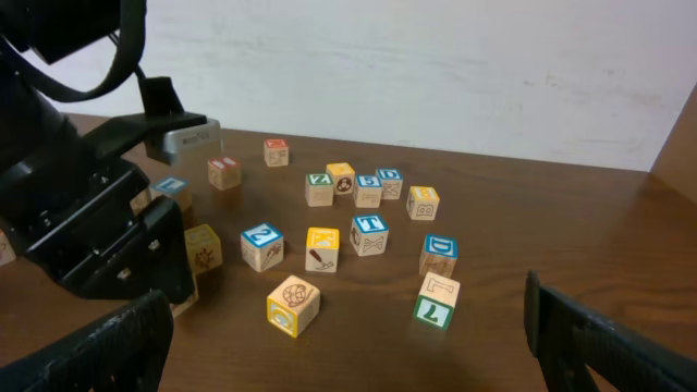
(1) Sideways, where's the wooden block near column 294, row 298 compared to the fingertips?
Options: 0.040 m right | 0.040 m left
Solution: 0.040 m left
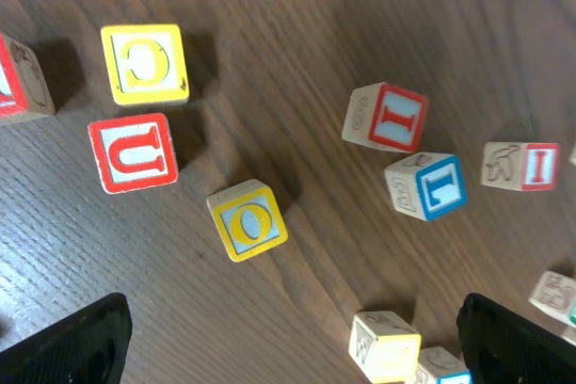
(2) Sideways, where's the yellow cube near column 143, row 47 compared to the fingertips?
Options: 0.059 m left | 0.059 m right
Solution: 0.059 m left
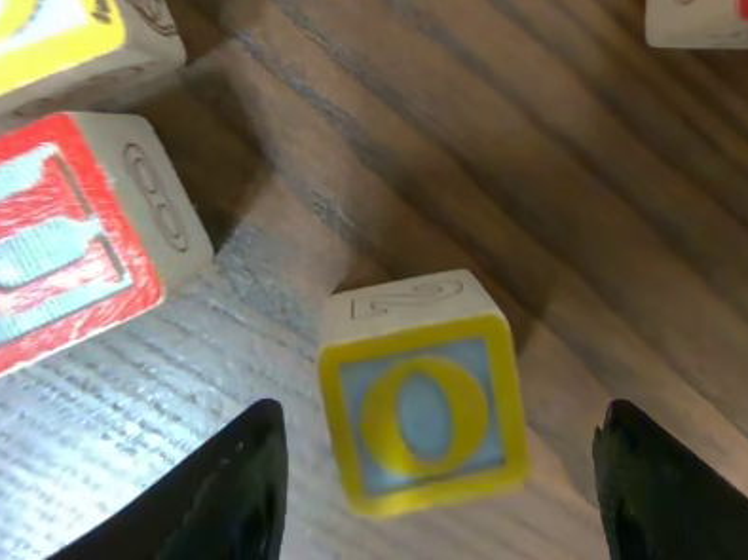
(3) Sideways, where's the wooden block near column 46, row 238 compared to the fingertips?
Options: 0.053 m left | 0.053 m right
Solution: 0.053 m left
